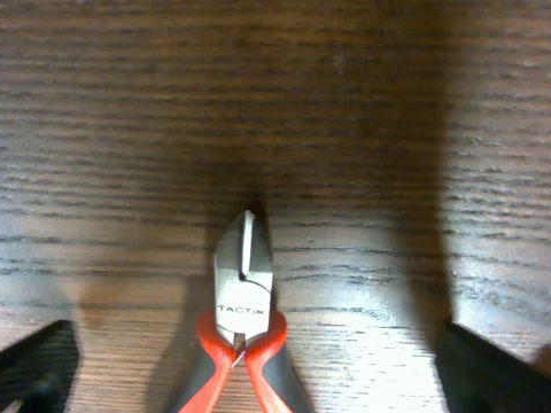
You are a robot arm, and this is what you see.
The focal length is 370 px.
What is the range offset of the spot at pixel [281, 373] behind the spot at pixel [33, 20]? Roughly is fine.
1in
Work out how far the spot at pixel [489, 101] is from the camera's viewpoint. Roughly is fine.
3in
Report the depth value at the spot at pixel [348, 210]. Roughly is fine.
3in
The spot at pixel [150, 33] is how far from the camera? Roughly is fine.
3in
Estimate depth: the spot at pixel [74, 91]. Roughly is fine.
3in
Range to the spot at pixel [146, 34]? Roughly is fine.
3in
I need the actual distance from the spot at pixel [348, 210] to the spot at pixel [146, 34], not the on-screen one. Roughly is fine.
2in
